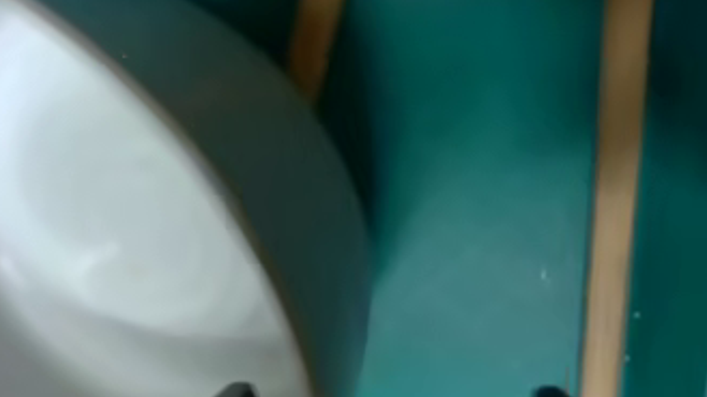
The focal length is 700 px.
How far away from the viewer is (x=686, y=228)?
0.114 metres

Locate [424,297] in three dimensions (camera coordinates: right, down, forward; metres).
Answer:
(0.015, 0.020, 0.141)

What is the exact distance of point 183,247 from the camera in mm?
141

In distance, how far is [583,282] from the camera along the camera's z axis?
5.08 inches

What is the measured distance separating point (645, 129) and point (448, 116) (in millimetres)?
33

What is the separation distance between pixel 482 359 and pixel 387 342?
0.020m

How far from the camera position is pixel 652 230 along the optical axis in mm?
119

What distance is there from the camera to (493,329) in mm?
140

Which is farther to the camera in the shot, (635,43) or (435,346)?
(435,346)

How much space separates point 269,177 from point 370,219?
0.159ft

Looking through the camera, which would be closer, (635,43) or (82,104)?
(635,43)

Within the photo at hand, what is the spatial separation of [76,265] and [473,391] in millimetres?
88

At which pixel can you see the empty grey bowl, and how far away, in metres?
[33,213], 0.148 metres

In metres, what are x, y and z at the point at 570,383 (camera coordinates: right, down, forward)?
(0.044, 0.037, 0.141)

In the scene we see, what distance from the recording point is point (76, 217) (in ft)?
0.480

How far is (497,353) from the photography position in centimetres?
14.3

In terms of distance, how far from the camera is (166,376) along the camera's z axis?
15.3 cm

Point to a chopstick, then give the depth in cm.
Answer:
[624, 106], 11.1 cm
